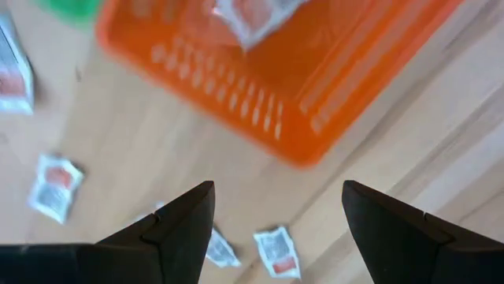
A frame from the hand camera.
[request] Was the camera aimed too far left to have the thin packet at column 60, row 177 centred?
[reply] no
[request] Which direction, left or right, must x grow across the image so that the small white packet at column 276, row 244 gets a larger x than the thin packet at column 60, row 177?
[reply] right
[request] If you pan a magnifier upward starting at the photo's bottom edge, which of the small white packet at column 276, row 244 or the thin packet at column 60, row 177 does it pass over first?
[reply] the small white packet
